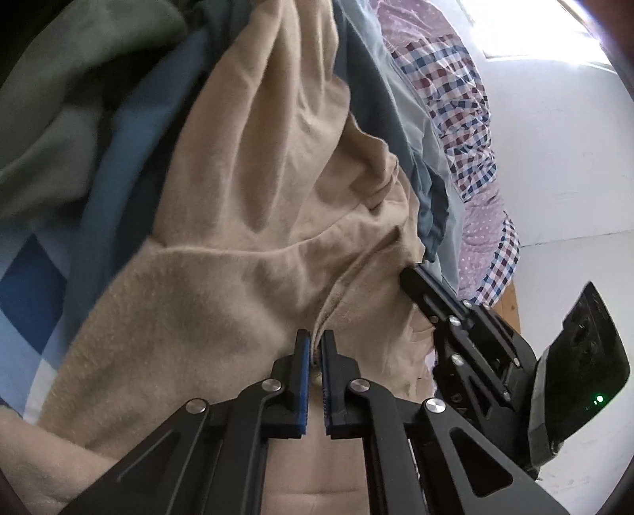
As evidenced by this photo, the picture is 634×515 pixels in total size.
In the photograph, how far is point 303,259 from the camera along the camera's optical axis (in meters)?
0.121

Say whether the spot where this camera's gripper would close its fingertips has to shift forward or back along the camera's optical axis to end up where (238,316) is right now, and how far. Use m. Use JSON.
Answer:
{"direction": "back", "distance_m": 0.043}

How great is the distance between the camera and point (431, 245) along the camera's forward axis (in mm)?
368

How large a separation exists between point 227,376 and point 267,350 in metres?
0.024

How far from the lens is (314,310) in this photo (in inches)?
5.07

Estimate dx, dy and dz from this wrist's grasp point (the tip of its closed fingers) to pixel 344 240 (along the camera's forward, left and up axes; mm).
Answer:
(10, -19, 55)

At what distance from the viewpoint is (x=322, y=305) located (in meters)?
0.131

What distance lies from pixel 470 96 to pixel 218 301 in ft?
2.568

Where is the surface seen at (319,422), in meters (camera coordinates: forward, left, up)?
(0.120, -0.004, -0.084)

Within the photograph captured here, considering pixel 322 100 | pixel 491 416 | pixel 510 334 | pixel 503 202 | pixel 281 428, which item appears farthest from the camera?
pixel 503 202

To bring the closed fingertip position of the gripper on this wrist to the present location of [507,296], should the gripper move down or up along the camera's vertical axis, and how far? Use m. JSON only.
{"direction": "down", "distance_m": 0.082}

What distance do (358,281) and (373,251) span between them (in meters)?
0.026

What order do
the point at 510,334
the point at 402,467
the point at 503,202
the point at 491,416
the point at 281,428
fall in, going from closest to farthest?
the point at 402,467 < the point at 281,428 < the point at 491,416 < the point at 510,334 < the point at 503,202

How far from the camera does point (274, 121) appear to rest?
7.7cm

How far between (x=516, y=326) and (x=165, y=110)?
141.7 cm

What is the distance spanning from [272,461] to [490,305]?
2.866 ft

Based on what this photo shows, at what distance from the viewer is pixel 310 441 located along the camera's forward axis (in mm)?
113

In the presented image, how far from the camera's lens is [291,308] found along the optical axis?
0.118 m

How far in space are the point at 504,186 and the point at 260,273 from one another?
4.713 feet

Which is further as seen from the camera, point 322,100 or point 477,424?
point 322,100

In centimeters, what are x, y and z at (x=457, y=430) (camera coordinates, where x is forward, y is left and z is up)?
(5.1, -4.3, -4.6)

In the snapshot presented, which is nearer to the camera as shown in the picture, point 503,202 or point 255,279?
point 255,279

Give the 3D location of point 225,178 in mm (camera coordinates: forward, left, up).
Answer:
(63, 25, 28)

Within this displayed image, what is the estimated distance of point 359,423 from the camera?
0.064 meters

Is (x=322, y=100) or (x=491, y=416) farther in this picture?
(x=322, y=100)

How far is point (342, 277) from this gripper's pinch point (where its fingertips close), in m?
0.038

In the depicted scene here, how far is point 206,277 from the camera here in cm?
6.8
